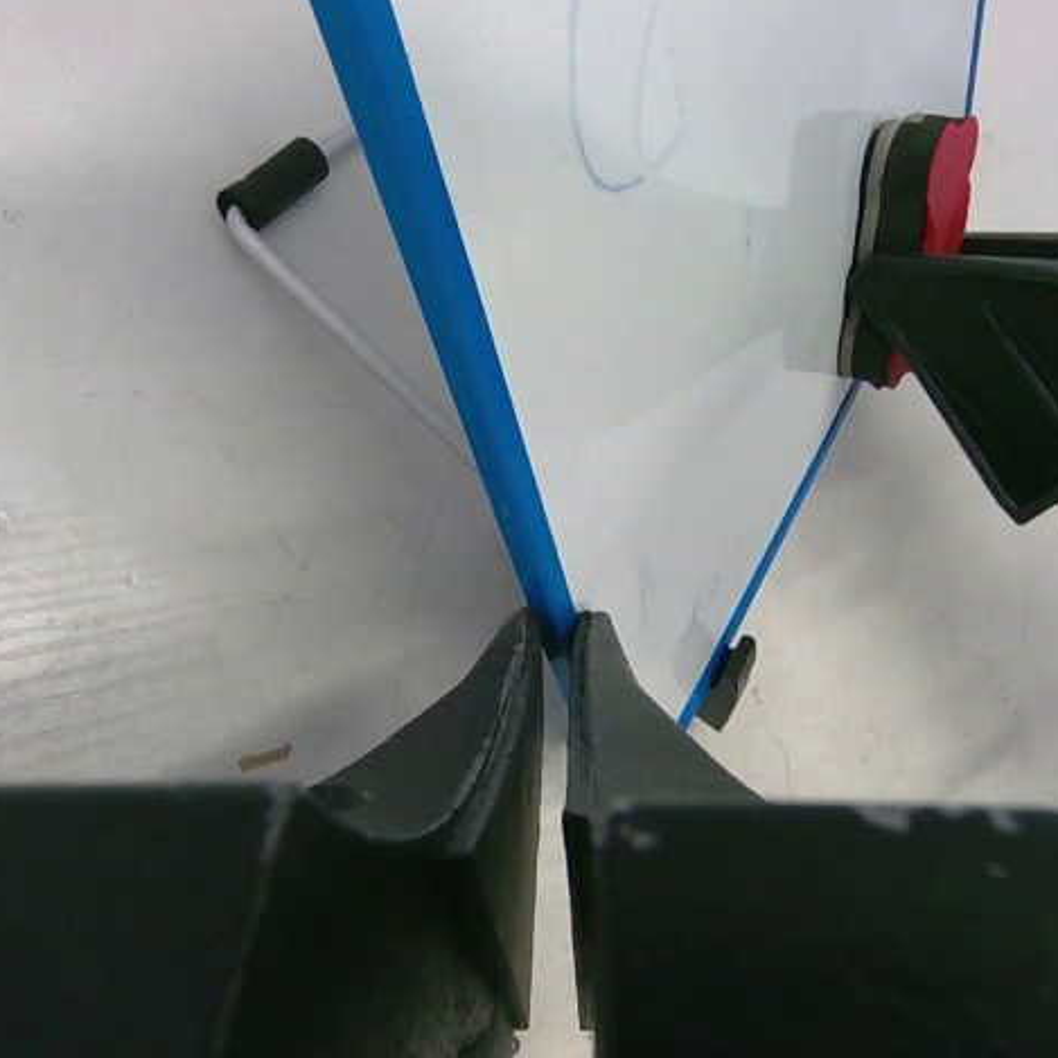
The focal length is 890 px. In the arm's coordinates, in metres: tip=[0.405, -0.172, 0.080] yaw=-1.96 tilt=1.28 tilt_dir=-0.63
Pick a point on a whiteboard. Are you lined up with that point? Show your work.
Whiteboard: at (614, 161)
Spot straight below the gripper: (393, 673)
Offset right in the picture ≈ -0.021 m, after correcting for the viewing angle (in raw pixels, the point is right of the landing spot)
Offset up in the picture ≈ 0.059 m
Picture right, in the arm's axes = (cos(yaw), sin(yaw)) = (cos(-1.96), sin(-1.96)) = (-0.379, -0.925)
Picture up, in the arm's axes = (-sin(yaw), cos(yaw)) = (0.925, -0.379)
Move = offset right × picture right + offset up × picture up = -0.021 × (-0.379, -0.925) + 0.059 × (0.925, -0.379) = (0.063, -0.003) m
Goal = tip + move = (0.405, -0.172) + (0.063, -0.003) = (0.468, -0.175) m
Length of the move = √(0.063² + (-0.003)²) = 0.063 m
Lined up (within 0.02 m)? 0.063 ≥ 0.02, so no
